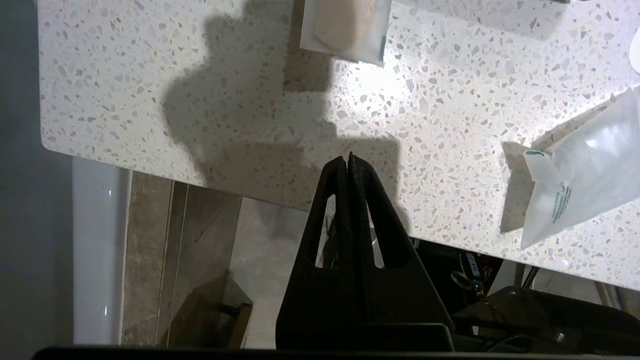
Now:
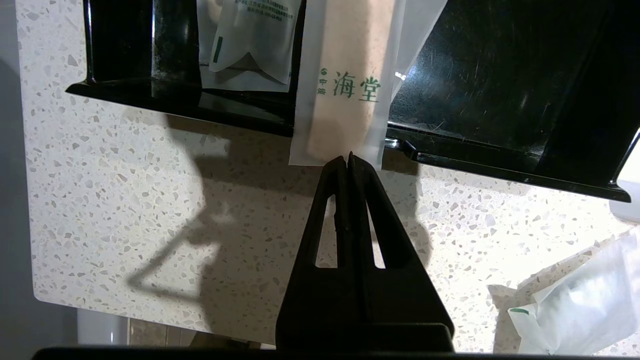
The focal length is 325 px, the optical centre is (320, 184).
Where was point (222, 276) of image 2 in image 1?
[236, 124]
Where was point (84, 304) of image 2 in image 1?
[93, 155]
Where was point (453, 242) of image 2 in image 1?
[471, 91]
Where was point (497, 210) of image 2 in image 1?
[517, 56]
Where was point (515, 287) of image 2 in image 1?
[529, 145]
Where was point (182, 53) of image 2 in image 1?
out of view
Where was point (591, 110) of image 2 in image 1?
out of view
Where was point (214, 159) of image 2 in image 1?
out of view
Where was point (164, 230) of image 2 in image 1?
[180, 68]
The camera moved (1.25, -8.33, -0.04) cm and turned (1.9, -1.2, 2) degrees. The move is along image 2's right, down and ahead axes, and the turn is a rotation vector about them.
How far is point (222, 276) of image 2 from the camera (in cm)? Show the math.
Match in image 1: (236, 124)
Lens distortion: small
Without the rotation = (236, 124) rotated by (-1.9, 1.2, -2) degrees = (242, 138)
Shift in y = 138 − 276 = -138 px
Pixels from centre = 138 − 184 = -46 px
Depth = (focal length × move down − pixels from centre × move ahead) / shift = (325 × (-8.33) − (-46) × (-0.04)) / (-138) = (-2707.25 − 1.84) / (-138) = -2709.09 / (-138) = 19.6 cm
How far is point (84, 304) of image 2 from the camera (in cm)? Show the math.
Match in image 1: (93, 155)
Lens distortion: small
Without the rotation = (93, 155) rotated by (-1.9, 1.2, -2) degrees = (103, 174)
Shift in y = 174 − 304 = -130 px
Pixels from centre = 174 − 184 = -10 px
Depth = (focal length × move down − pixels from centre × move ahead) / shift = (325 × (-8.33) − (-10) × (-0.04)) / (-130) = (-2707.25 − 0.4) / (-130) = -2707.65 / (-130) = 20.8 cm
